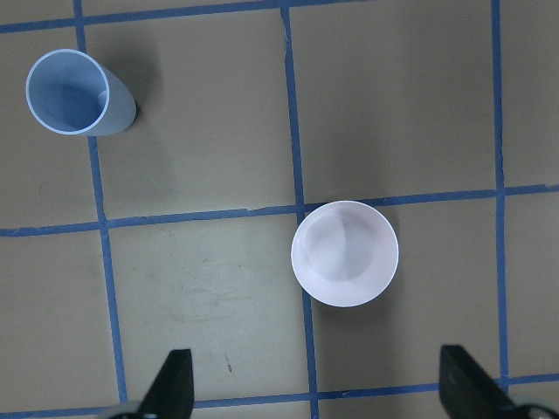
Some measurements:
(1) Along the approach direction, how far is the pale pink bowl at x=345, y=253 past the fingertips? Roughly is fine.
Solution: Approximately 13 inches.
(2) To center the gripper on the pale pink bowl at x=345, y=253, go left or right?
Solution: Right!
